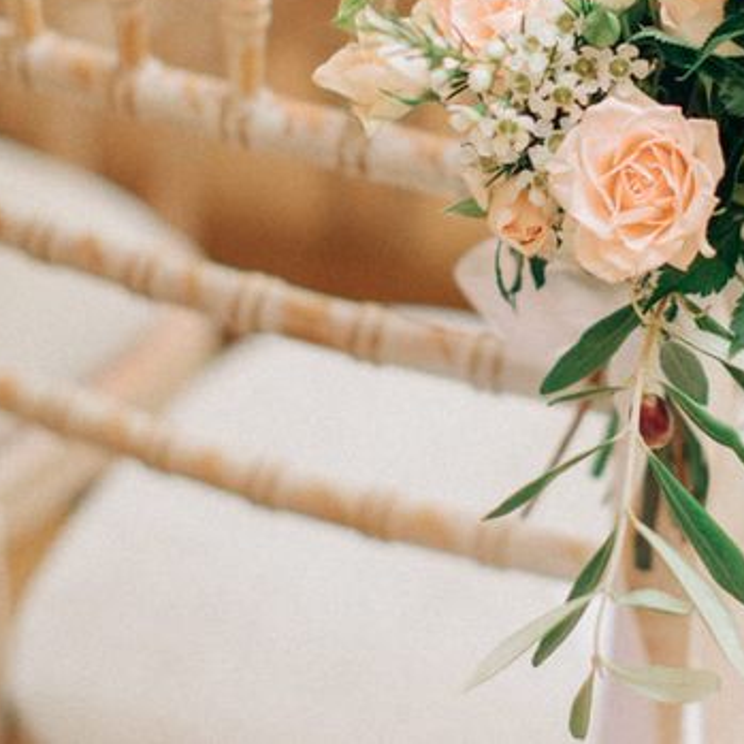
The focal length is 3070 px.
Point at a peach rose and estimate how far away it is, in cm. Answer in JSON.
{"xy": [636, 186], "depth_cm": 95.0}
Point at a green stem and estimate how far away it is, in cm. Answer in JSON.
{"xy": [629, 474], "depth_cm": 95.8}
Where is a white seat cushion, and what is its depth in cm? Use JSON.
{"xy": [427, 621], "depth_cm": 134.1}
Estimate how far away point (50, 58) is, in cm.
121.1
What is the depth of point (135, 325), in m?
1.567
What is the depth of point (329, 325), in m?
1.204
